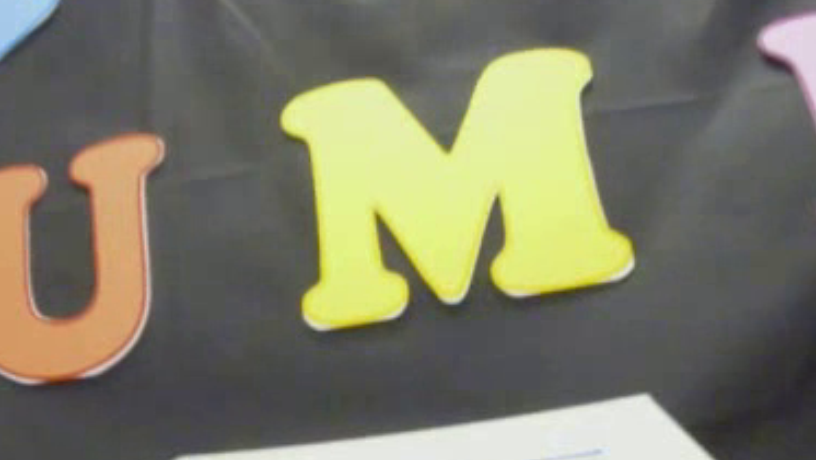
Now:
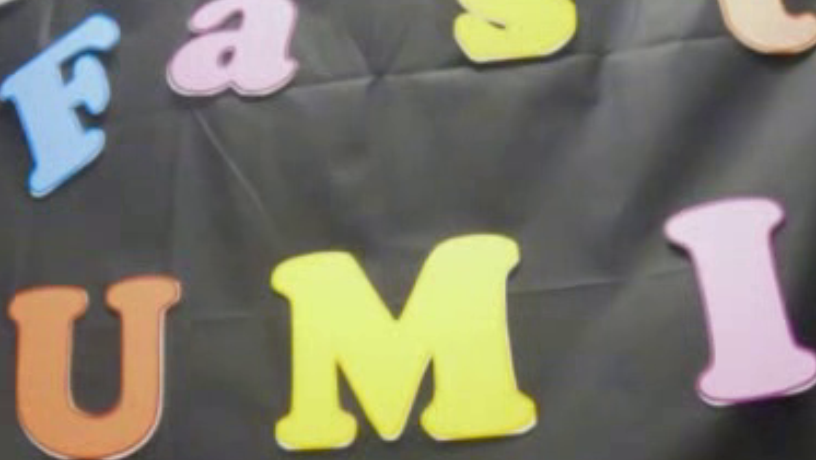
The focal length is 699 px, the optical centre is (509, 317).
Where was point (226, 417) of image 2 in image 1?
[235, 298]
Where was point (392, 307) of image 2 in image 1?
[440, 138]
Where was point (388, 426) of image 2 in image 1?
[449, 284]
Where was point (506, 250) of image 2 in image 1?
[575, 66]
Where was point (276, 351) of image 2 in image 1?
[295, 207]
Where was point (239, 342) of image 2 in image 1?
[245, 203]
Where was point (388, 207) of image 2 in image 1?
[423, 25]
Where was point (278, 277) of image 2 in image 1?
[290, 116]
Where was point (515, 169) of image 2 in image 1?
out of view
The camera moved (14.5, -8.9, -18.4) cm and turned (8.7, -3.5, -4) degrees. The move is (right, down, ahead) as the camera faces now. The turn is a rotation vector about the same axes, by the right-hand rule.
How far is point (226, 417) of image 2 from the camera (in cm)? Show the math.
In image 1: (235, 298)
Lens distortion: too large to triangulate
Depth ≈ 90.3 cm
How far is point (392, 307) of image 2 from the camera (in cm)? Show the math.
In image 1: (440, 138)
Lens distortion: too large to triangulate
Depth ≈ 94.9 cm
